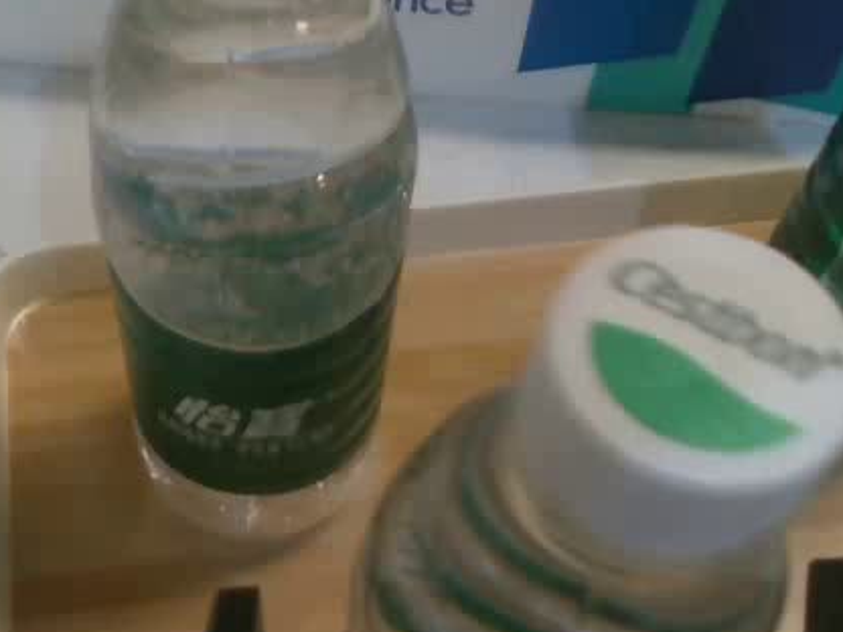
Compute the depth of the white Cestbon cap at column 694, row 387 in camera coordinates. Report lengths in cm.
12.0 cm.
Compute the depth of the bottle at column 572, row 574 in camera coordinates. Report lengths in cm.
13.6 cm.
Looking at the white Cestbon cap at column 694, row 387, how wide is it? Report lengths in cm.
3.0 cm.
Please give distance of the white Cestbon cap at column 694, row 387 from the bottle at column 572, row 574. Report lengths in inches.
1.1 in.
